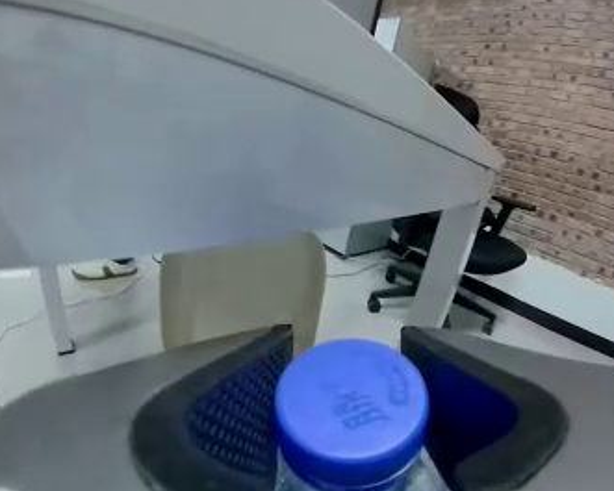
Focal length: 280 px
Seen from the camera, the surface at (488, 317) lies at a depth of 1.22m.
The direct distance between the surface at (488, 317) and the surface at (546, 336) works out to 0.43m.
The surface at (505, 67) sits 1.27m from the camera.
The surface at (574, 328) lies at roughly 1.17m from the camera.
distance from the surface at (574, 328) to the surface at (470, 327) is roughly 0.67m
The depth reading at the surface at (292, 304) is 0.34m.
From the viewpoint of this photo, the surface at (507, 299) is 1.47m away.
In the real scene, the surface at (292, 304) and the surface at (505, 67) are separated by 1.96m, point to point.
